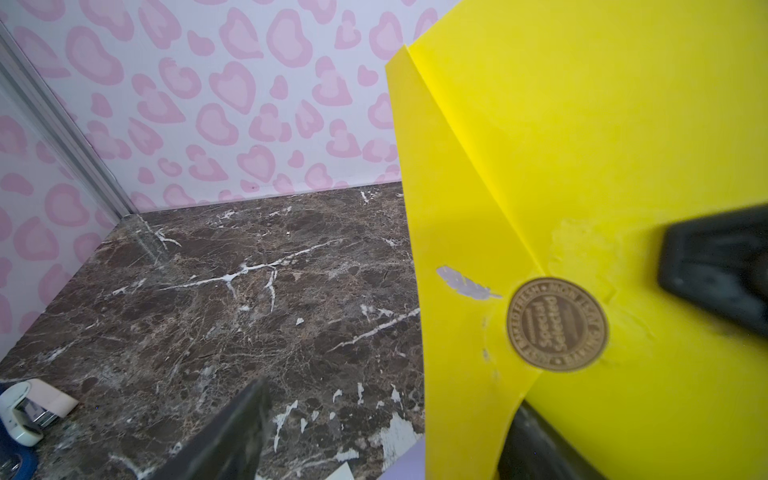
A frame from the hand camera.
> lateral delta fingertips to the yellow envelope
Right 4.9 centimeters
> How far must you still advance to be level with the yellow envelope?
0.6 centimeters
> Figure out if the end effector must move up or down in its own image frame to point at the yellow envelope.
Up
